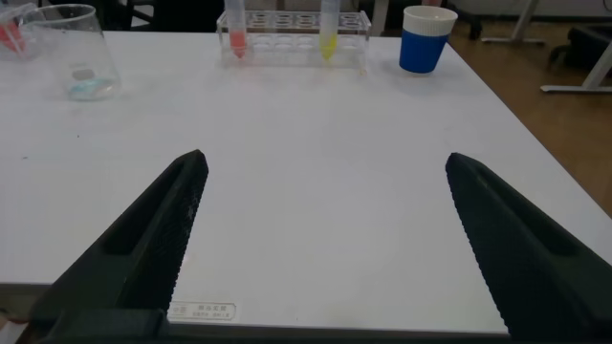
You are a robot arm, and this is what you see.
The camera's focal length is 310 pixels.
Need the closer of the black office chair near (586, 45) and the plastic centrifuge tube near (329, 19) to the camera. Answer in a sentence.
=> That would be the plastic centrifuge tube.
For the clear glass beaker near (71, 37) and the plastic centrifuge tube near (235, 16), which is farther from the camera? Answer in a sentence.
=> My answer is the plastic centrifuge tube.
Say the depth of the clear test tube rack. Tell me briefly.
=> Around 51.3 cm.
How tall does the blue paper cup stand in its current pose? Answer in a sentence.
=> It's 9.0 cm tall.
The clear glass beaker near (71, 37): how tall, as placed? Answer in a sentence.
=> It stands 10.5 cm high.
